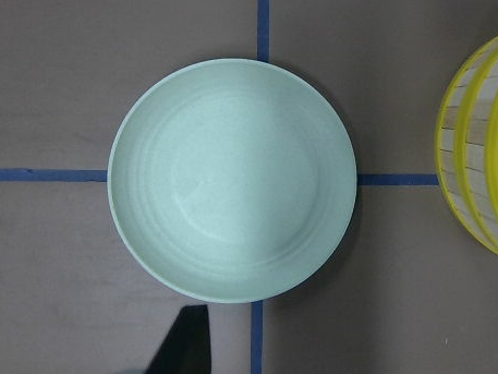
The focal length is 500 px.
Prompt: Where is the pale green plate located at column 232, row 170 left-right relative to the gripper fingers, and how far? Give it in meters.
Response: 0.088 to the left

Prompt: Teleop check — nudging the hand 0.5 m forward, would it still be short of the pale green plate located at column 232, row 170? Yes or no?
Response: No.

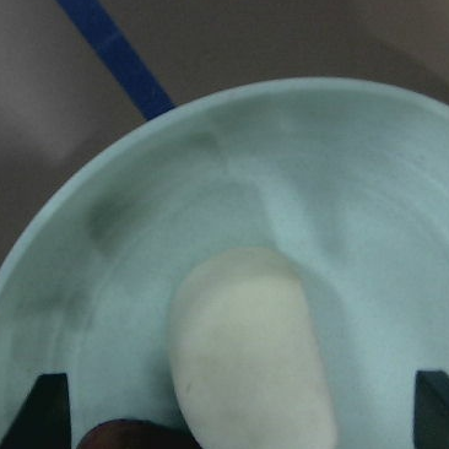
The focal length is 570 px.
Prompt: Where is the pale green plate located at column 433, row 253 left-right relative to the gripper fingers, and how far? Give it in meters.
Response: 0.069 to the right

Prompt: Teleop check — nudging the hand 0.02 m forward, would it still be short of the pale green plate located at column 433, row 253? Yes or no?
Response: Yes.

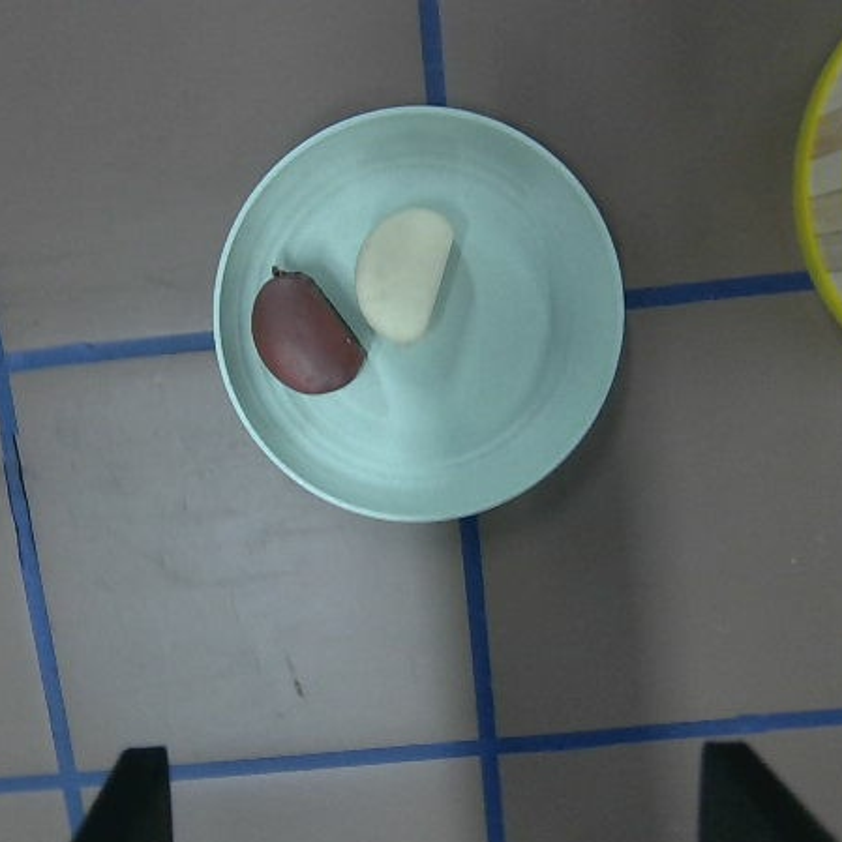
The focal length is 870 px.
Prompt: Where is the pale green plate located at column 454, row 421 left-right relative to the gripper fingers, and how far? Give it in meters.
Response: 0.036 to the right

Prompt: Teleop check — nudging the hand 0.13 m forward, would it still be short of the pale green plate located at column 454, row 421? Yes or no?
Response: Yes.

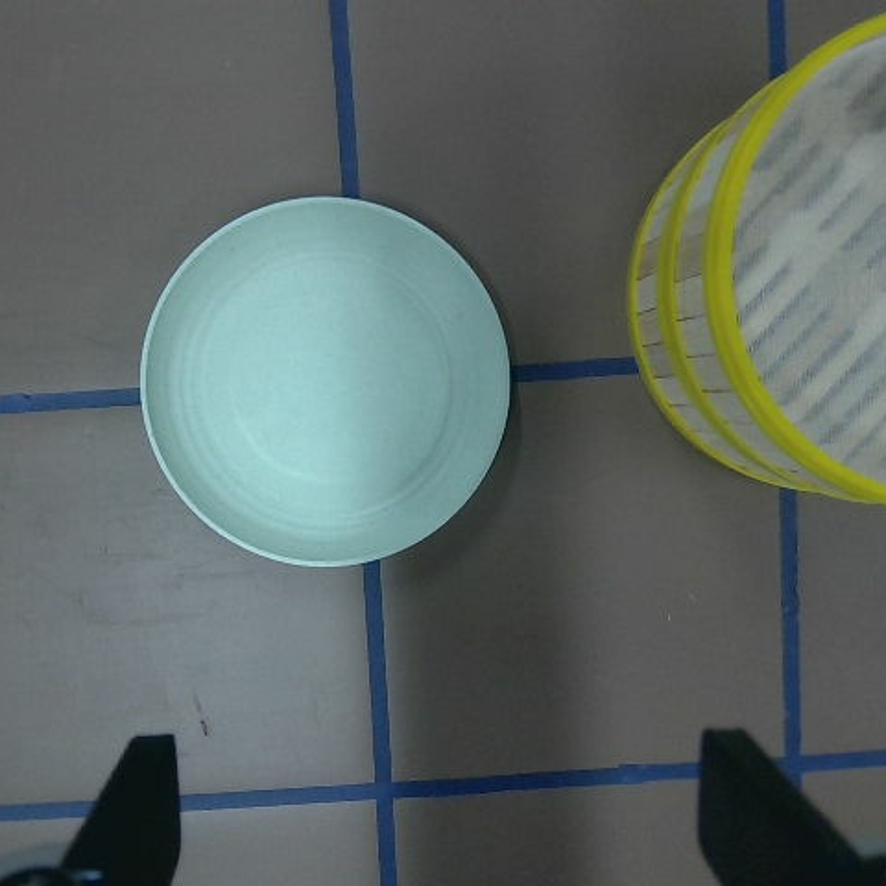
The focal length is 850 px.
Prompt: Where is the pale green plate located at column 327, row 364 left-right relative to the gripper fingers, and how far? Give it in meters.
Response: 0.035 to the left

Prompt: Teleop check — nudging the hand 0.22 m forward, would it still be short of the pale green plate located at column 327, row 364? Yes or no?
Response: Yes.

